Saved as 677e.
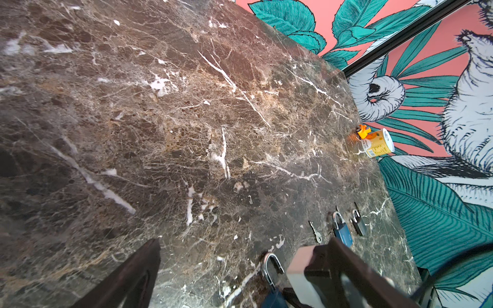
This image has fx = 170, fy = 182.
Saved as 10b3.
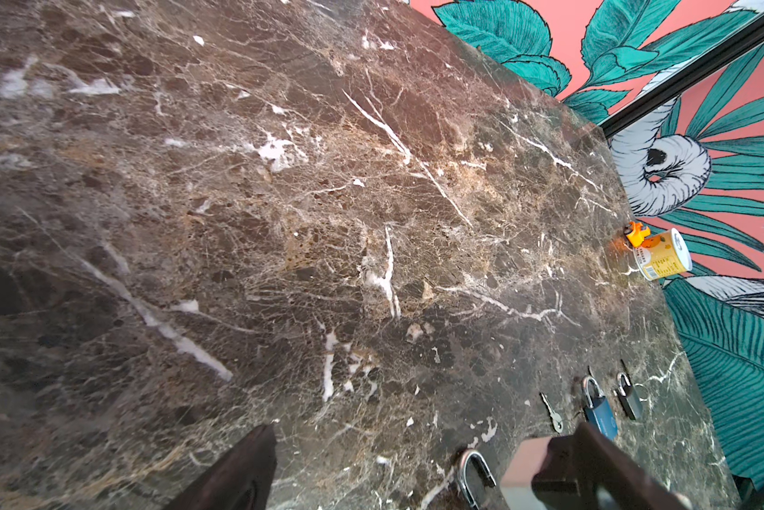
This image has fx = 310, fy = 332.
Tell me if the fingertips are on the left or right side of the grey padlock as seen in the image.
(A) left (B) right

A

